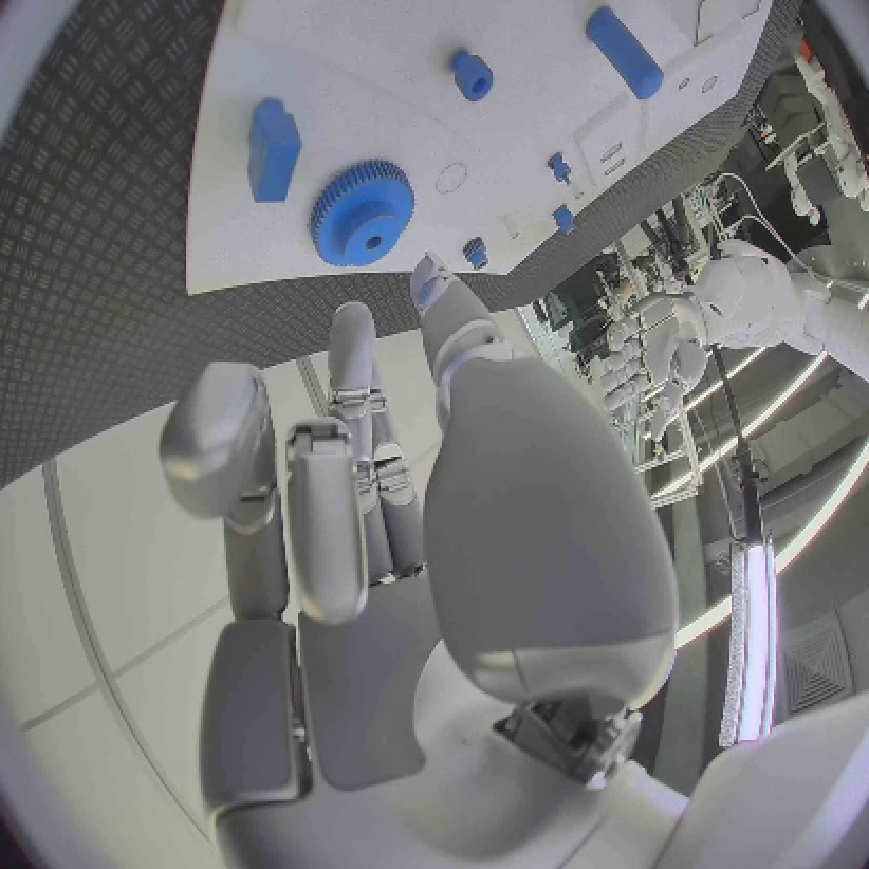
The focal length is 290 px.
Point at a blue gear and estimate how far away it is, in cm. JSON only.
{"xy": [368, 206], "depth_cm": 12.8}
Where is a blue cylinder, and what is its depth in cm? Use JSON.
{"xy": [474, 87], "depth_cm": 8.3}
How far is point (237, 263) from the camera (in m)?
0.128
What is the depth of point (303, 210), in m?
0.124
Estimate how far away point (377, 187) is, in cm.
12.5
